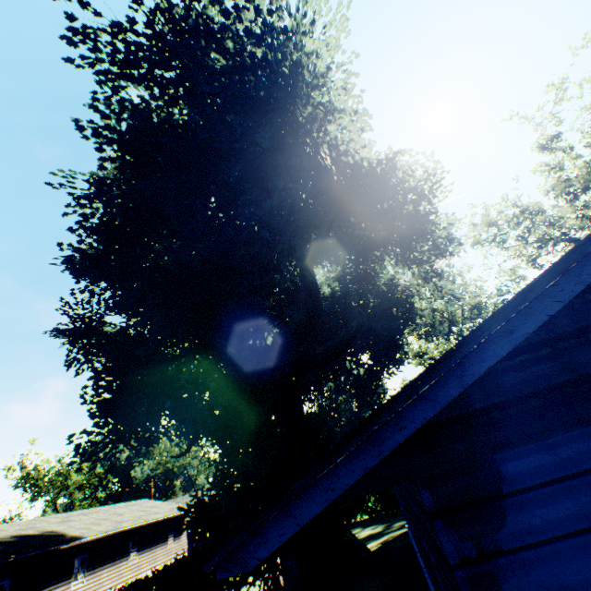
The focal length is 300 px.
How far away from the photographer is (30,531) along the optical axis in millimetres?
19422

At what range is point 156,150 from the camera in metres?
11.8

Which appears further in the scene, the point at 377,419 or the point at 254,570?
the point at 254,570

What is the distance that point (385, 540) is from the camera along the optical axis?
16219mm

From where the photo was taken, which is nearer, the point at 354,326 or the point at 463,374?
the point at 463,374

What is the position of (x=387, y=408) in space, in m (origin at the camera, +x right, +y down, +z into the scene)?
(0.53, 0.65, 1.71)

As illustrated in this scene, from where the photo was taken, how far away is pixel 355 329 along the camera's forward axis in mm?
18219

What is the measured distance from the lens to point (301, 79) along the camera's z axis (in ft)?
29.7

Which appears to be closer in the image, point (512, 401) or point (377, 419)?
point (377, 419)

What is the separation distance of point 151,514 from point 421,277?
30078mm

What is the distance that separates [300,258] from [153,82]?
9372 mm

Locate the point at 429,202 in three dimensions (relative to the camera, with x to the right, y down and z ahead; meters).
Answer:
(7.89, -5.45, 17.36)

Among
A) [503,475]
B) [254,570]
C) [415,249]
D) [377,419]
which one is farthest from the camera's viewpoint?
[415,249]

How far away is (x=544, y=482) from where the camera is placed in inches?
72.8

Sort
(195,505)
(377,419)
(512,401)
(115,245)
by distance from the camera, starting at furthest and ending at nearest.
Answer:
(115,245) → (195,505) → (512,401) → (377,419)

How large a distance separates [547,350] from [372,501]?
1146 inches

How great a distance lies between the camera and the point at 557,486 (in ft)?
5.99

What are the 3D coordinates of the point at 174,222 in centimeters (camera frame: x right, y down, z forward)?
(-510, -311, 1251)

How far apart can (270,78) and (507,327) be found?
9.45 m

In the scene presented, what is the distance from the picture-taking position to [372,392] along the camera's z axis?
65.9 ft

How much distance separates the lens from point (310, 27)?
804 cm

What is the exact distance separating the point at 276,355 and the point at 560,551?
16.0 meters

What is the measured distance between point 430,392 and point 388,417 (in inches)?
12.4
